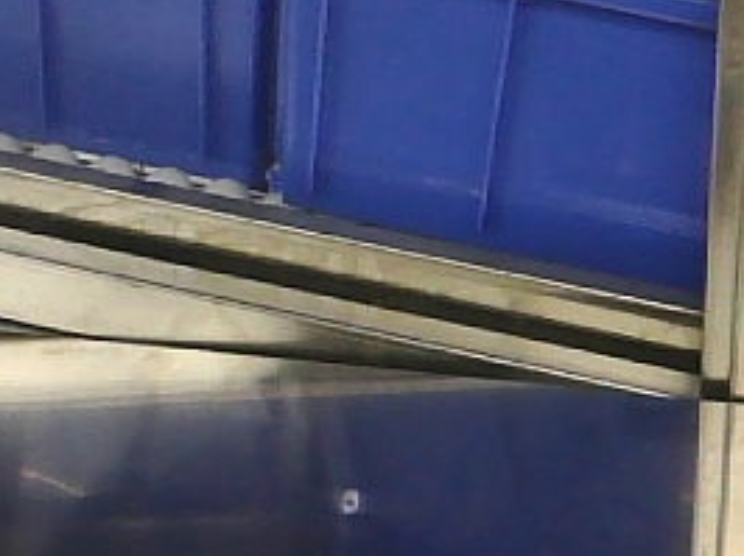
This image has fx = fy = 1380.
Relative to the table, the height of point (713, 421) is 0cm.
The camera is 35cm above the table.
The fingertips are 27cm off the table.
